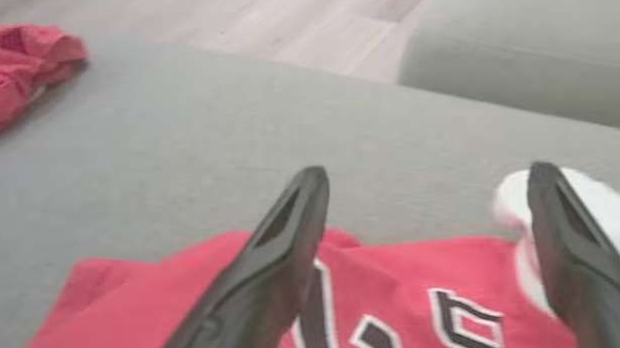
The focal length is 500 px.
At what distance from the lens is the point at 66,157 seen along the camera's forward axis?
41.2 cm

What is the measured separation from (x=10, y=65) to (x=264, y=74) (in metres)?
0.202

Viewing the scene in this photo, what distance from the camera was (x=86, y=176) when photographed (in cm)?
38.9

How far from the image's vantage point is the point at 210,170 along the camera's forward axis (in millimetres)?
368

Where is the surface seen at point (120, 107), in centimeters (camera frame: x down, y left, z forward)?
(-5.7, 15.7, 45.8)

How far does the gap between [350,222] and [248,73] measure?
0.227 m

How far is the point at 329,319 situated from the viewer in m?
0.218

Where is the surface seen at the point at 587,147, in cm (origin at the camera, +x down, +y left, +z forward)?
(-1.8, -19.8, 32.6)

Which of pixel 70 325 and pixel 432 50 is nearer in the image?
pixel 70 325

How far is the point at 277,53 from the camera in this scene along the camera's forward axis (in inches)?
49.71

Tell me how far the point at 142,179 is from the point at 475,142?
23.6 cm

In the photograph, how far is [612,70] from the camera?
46.2 cm

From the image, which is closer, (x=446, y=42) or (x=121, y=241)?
(x=121, y=241)

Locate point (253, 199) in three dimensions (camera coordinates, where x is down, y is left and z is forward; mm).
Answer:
(16, 35, 336)

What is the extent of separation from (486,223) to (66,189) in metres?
0.286

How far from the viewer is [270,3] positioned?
1494 mm

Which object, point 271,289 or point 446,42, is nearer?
point 271,289

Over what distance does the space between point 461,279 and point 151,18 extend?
1480 mm

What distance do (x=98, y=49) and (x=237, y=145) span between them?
26.4 centimetres

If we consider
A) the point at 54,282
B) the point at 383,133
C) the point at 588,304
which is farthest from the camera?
the point at 383,133

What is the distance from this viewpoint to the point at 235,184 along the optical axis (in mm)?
353

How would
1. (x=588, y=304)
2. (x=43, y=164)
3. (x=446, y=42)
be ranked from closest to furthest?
(x=588, y=304), (x=43, y=164), (x=446, y=42)

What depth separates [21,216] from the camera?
37.1 cm
